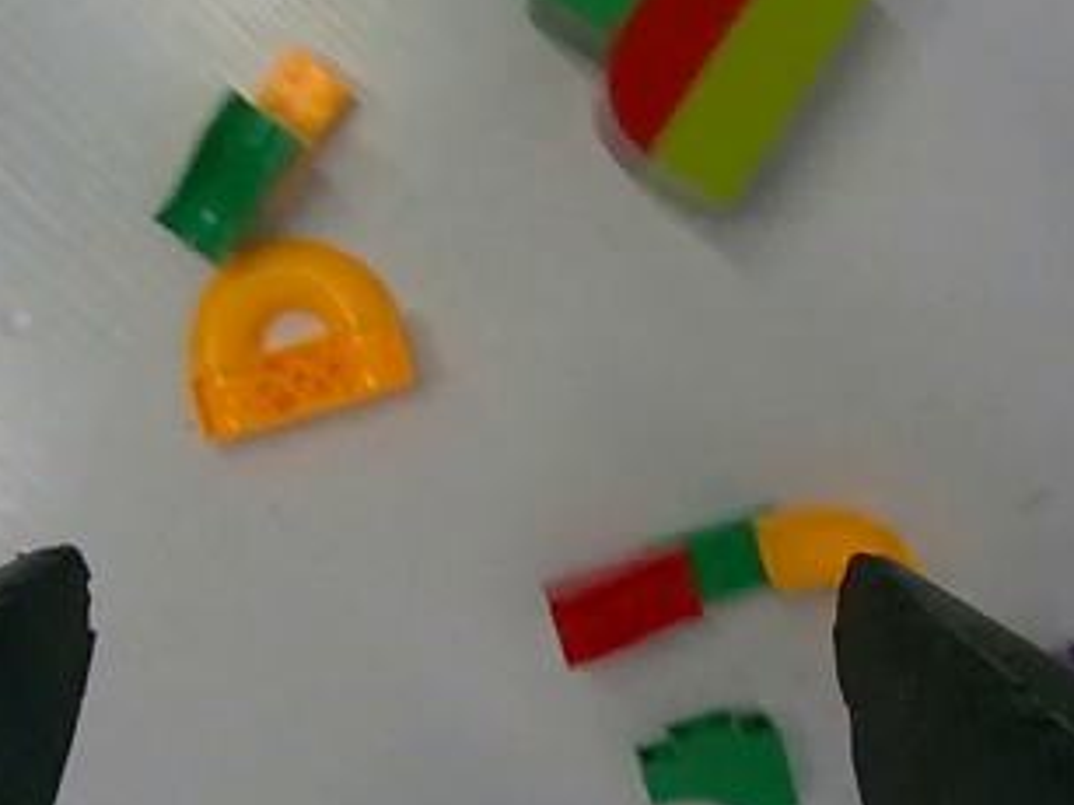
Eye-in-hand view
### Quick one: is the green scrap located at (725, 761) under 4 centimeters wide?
Yes

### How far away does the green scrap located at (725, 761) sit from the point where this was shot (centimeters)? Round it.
About 30 centimeters.

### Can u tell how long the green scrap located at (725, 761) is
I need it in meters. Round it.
Somewhere around 0.03 meters.

